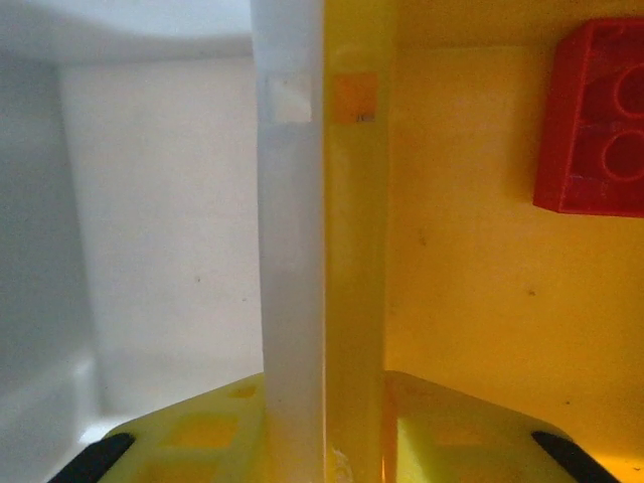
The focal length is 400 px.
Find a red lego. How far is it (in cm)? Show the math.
Position in the image: (591, 158)
Opposite edges: (588, 22), (588, 213)
Apparent size = 213 − 22 = 191 px
Actual size ≈ 4.7 cm
Depth = focal length × actual size / apparent size = 400 × 4.7 / 191 = 9.8 cm
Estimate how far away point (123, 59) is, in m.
0.132
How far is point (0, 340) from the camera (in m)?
0.131
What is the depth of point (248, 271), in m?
0.149
